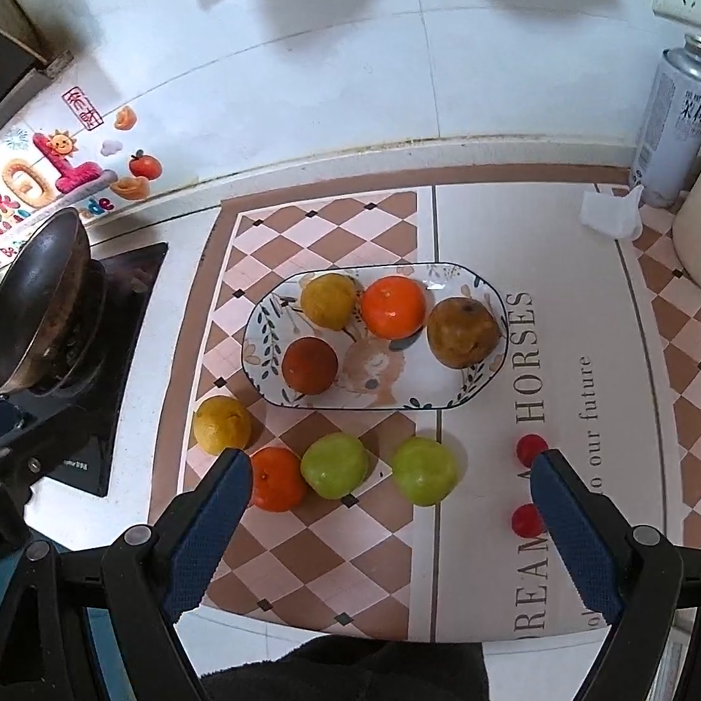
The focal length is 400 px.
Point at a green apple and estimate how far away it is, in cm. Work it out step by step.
Position in the image: (426, 476)
Opposite edges: (400, 445), (448, 494)
Size in pixels = sqrt((448 - 400)^2 + (494 - 445)^2) = 69 px
True size ≈ 5.8 cm
Distance from the camera = focal length * true size / size in pixels = 400 * 5.8 / 69 = 33.6 cm
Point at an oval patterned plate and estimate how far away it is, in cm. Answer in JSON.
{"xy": [384, 375], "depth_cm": 39.2}
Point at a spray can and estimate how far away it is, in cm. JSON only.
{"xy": [661, 135], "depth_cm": 33.6}
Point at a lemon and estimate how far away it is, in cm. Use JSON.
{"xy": [220, 418], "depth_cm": 35.3}
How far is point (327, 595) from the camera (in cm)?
31.9
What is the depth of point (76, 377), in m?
0.452
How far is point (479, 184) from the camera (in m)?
0.485
